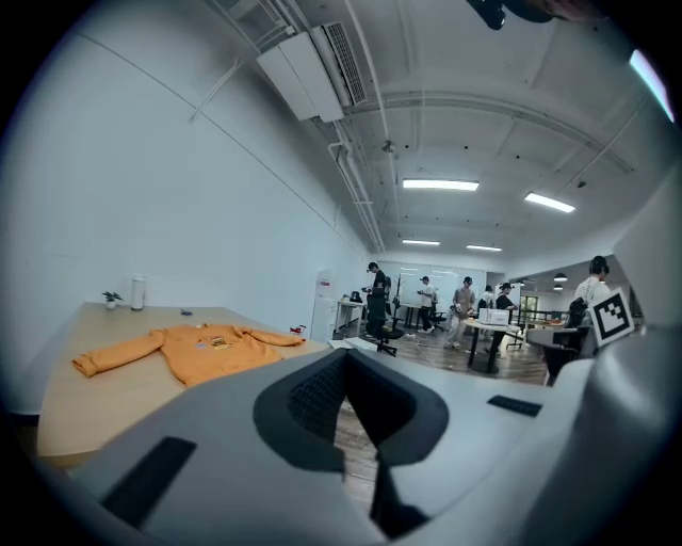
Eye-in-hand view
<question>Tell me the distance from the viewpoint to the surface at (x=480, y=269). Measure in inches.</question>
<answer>Around 193.4 in.</answer>
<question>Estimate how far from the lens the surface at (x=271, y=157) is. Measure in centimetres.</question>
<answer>It's roughly 139.4 cm from the lens.</answer>
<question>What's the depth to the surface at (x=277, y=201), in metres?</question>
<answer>It's about 1.605 m away.</answer>
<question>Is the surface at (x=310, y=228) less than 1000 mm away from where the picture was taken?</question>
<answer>No</answer>
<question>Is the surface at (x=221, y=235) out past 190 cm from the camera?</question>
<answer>No</answer>
